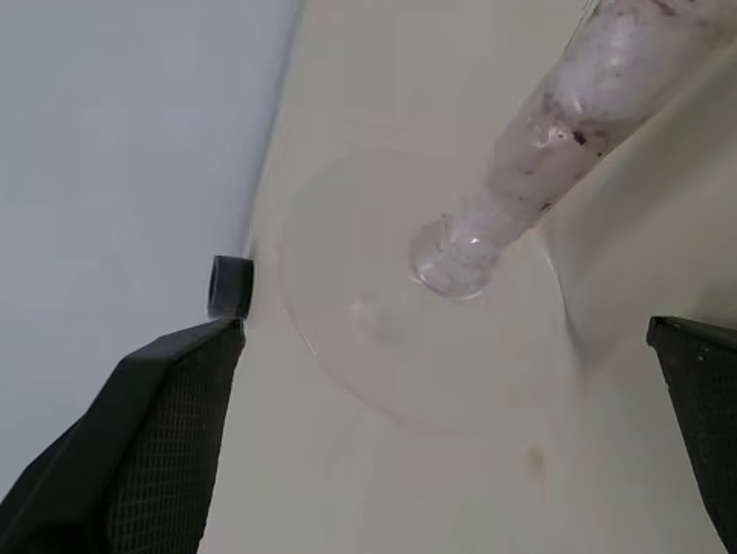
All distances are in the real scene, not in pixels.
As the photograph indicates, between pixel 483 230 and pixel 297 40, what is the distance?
0.46 metres

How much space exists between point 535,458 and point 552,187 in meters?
0.07

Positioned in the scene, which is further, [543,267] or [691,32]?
[543,267]

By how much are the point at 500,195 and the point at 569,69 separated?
0.090 feet

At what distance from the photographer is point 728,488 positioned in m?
0.08

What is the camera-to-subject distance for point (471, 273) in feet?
0.50

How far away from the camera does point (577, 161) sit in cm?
10.4

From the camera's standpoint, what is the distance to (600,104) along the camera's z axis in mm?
92

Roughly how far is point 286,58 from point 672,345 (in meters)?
0.53

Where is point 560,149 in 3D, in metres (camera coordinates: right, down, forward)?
(0.033, -0.022, 0.102)

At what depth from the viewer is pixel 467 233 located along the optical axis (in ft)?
0.45

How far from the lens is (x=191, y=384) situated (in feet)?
0.25

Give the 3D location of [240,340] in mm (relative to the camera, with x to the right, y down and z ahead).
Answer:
(-21, 11, 101)

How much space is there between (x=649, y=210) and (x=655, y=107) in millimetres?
31

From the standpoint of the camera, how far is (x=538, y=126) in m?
0.10

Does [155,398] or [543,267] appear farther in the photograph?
[543,267]

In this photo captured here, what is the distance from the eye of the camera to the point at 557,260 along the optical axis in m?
0.14

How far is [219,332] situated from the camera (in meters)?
0.09

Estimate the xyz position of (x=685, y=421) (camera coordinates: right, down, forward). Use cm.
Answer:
(4.7, 2.2, 8.8)

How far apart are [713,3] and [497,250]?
0.230 ft
